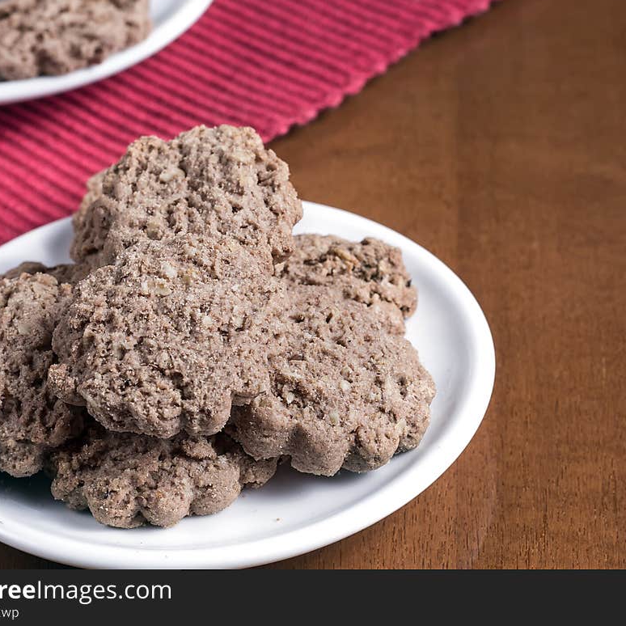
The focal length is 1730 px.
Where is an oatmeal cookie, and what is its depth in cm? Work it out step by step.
Location: (168, 338)
Edge pixels: (53, 390), (281, 285)
Size in pixels = √((281 - 53)² + (390 - 285)²) = 251 px
True size ≈ 6.0 cm
Distance from the camera = focal length × true size / size in pixels = 1730 × 6.0 / 251 = 41.4 cm
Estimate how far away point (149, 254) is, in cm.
42.8
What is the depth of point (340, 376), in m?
0.42
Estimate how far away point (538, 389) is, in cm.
49.4
